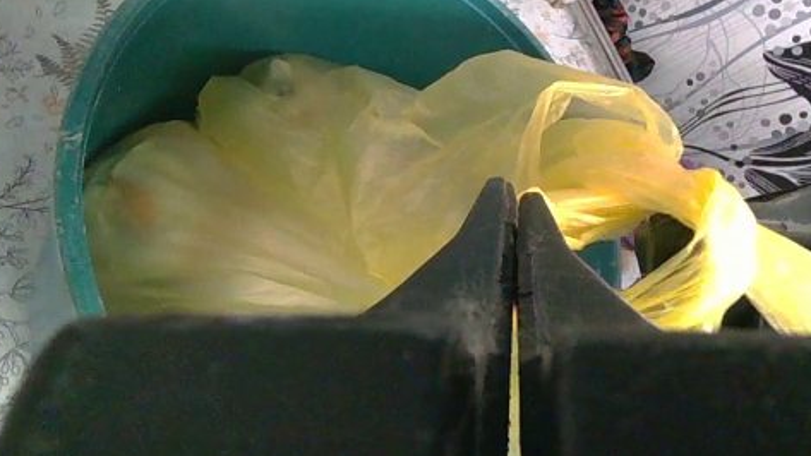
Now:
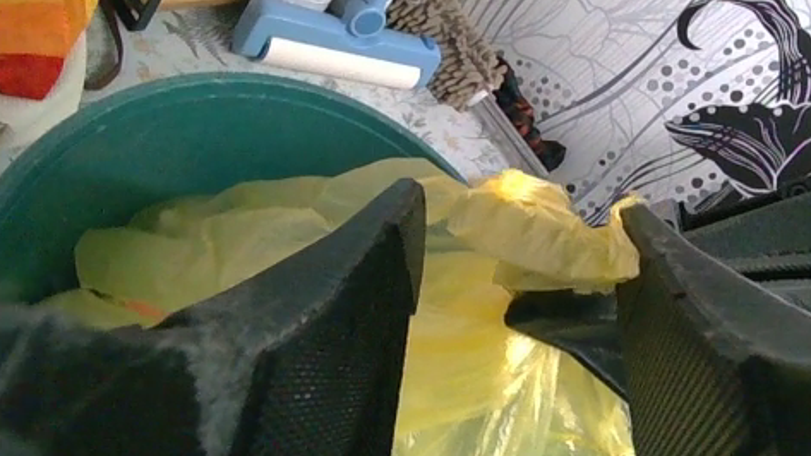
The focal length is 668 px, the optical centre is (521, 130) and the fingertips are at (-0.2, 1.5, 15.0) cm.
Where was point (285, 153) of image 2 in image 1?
[391, 17]
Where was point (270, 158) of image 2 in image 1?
[377, 20]
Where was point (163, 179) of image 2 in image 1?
[276, 25]
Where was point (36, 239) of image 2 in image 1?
[153, 65]
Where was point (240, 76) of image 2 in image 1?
out of view
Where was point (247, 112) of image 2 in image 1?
out of view
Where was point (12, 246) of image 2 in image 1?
[133, 68]
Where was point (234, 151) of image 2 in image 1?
[343, 8]
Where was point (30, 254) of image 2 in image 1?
[146, 79]
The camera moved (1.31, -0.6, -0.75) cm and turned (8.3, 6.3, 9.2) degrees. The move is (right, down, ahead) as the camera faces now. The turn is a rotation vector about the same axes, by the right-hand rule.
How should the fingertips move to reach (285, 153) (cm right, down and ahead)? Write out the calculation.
Same point in image 1: (391, 17)
Lens distortion: small
Without the rotation = (391, 17) rotated by (-8.3, -6.3, -9.2) degrees = (306, 141)
Disparity in x = 306 − 285 = 21 px
Pixels from centre = 306 − 521 = -215 px
Depth = (focal length × move right − pixels from centre × move ahead) / disparity = (668 × 1.31 − (-215) × (-0.75)) / 21 = (875.08 − 161.25) / 21 = 713.83 / 21 = 34.0 cm
Right of the camera = (x − centre x) × depth / focal length = (285 − 521) × 34.0 / 668 = -12.0 cm
Down from the camera = (y − centre y) × depth / focal length = (153 − 130) × 34.0 / 668 = 1.2 cm
From the fingertips = (right, down, depth) − fingertips = (-12.0, 1.2, 34.0) − (-0.2, 1.5, 15.0) = (-11.8, -0.3, 19.0) cm
Between the fingers? no
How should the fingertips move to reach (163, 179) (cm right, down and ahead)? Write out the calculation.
Same point in image 1: (276, 25)
Lens distortion: small, but the parallax is too slight for a reliable depth
Estimated depth ≈ 31.9 cm
Right of the camera ≈ -17.3 cm
Down from the camera ≈ 2.3 cm
From the fingertips = (right, down, depth) − fingertips = (-17.3, 2.3, 31.9) − (-0.2, 1.5, 15.0) = (-17.1, 0.8, 16.9) cm
Between the fingers? no
